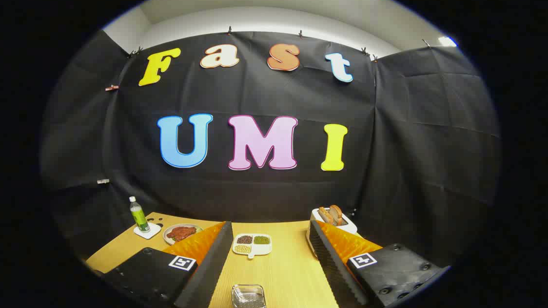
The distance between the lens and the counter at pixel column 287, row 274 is 35.9 centimetres.
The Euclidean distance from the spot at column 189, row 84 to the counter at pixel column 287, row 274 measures 97.8 centimetres.
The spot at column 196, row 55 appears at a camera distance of 59.5 centimetres.
